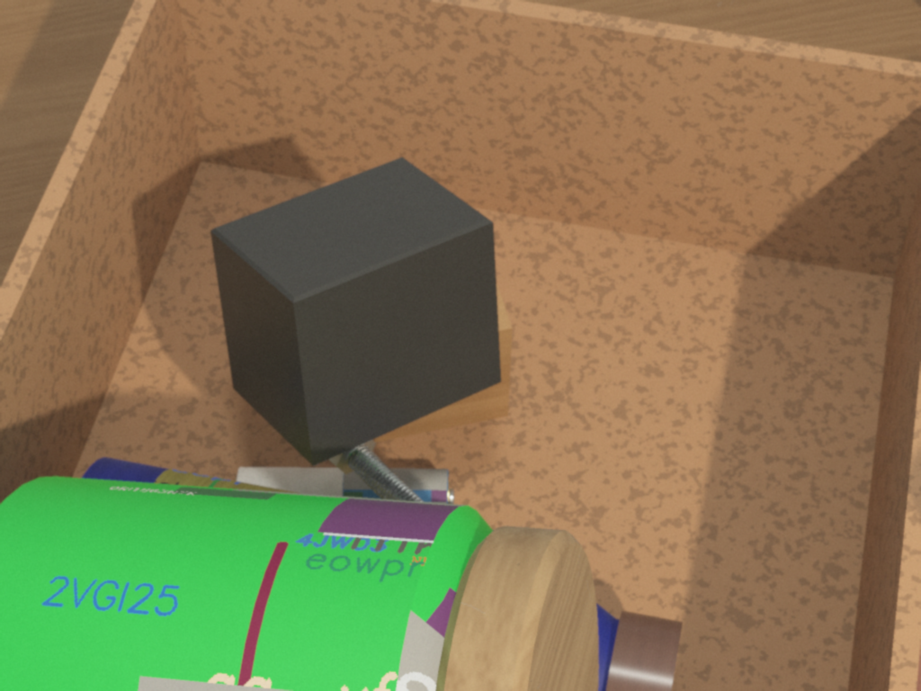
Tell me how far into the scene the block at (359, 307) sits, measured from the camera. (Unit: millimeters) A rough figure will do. 406 mm
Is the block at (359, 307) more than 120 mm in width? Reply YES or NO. NO
